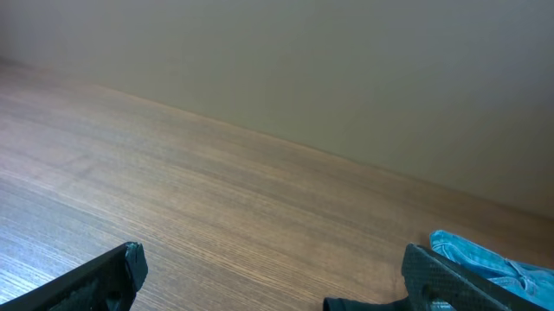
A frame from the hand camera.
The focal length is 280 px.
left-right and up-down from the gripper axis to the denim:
right: 29 cm, down: 19 cm
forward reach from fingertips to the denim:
16 cm
